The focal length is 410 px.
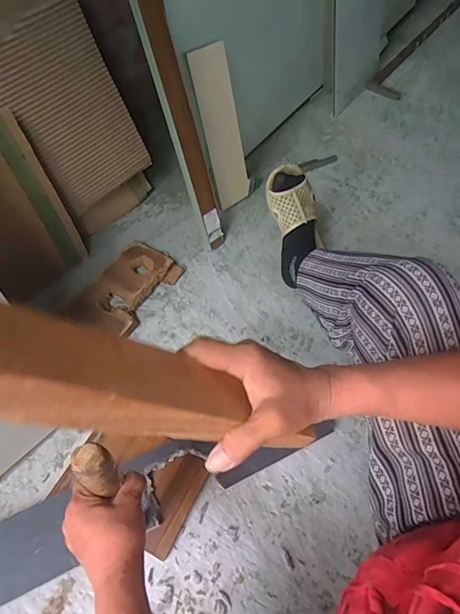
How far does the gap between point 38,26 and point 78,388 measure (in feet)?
2.341

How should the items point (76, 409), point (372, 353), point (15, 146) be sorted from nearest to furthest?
point (76, 409)
point (372, 353)
point (15, 146)

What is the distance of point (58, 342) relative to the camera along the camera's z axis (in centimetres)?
22.4

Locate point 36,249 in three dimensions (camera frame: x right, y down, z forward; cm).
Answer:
(-35.5, -10.6, 74.3)

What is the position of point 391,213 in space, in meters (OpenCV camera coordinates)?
(0.380, -0.221, 0.955)

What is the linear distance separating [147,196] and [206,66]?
0.308m

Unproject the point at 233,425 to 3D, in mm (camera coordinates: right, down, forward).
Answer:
(2, 85, 289)

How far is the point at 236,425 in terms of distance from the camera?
0.950ft

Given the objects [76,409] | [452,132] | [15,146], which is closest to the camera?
[76,409]

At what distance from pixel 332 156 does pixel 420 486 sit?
891mm

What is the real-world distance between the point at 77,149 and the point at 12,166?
13.7cm

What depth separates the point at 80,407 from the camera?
0.735ft

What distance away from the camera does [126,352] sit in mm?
259

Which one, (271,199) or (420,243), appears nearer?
(271,199)

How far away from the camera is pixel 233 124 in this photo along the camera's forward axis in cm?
85.7

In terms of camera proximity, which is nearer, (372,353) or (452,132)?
(372,353)

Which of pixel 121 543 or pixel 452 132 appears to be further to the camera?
pixel 452 132

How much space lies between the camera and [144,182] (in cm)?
93.3

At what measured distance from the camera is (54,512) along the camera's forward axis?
0.545m

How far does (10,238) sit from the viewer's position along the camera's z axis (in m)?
0.711

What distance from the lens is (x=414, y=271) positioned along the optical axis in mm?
404

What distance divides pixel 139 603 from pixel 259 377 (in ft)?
0.672

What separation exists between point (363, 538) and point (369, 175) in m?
0.823
